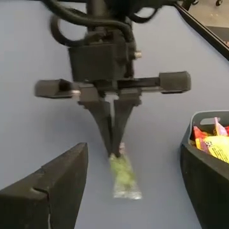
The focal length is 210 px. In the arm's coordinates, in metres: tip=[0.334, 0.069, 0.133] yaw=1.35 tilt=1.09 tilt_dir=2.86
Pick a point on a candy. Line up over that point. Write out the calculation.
Candy: at (123, 175)
Where the gripper would land: (111, 223)
Gap right in the picture: about 0.013 m
Gap up in the picture: about 0.052 m
Picture right, in the arm's axes = (cos(yaw), sin(yaw)) = (cos(1.35), sin(1.35)) = (0.219, 0.976)
Picture up, in the arm's axes = (-sin(yaw), cos(yaw)) = (-0.976, 0.219)
Move = gap right * picture right + gap up * picture up = 0.013 * (0.219, 0.976) + 0.052 * (-0.976, 0.219) = (-0.048, 0.024) m
Goal = tip + move = (0.334, 0.069) + (-0.048, 0.024) = (0.286, 0.093) m
Distance to move = sqrt((-0.048)^2 + 0.024^2) = 0.054 m
Lined up to begin with (within 0.02 m)? 0.054 >= 0.02, so no
